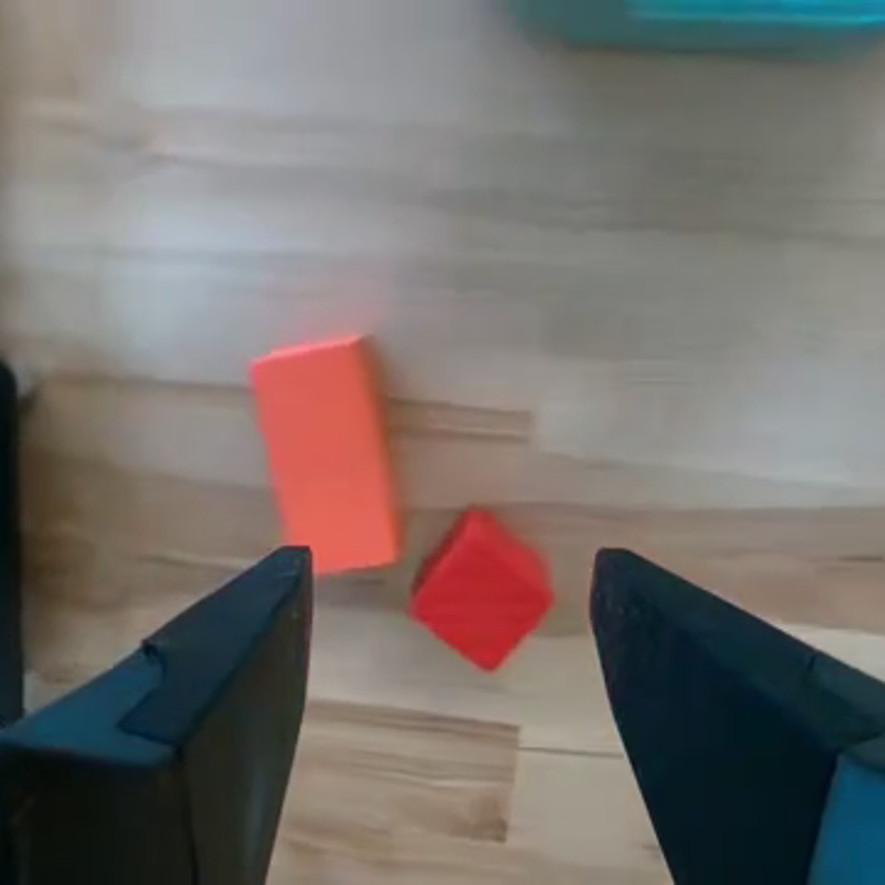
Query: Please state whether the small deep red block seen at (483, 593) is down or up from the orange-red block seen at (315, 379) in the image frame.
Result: down
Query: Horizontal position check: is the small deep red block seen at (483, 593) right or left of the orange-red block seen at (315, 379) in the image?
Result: right
